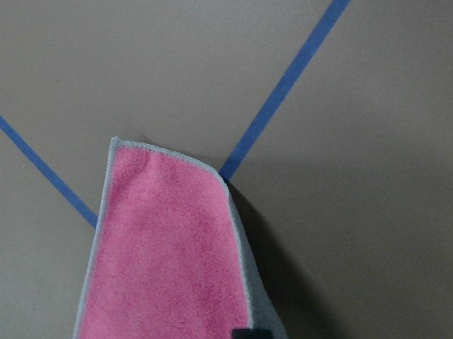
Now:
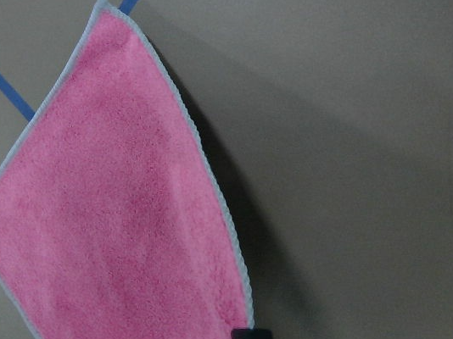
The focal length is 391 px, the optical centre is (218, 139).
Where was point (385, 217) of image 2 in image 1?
out of view
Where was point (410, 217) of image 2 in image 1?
out of view
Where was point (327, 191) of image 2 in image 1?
out of view
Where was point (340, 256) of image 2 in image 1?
out of view
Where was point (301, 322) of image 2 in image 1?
out of view
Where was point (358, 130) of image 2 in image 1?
out of view
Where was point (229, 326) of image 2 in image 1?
out of view
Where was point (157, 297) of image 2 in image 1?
out of view
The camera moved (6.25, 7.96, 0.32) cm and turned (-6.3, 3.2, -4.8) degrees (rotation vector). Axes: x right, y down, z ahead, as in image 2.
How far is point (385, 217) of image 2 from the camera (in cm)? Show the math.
Same point in image 1: out of view, so can't triangulate
Depth ~ 22.1 cm
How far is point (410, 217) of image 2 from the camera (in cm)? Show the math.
Same point in image 1: out of view, so can't triangulate
Depth ~ 21.6 cm
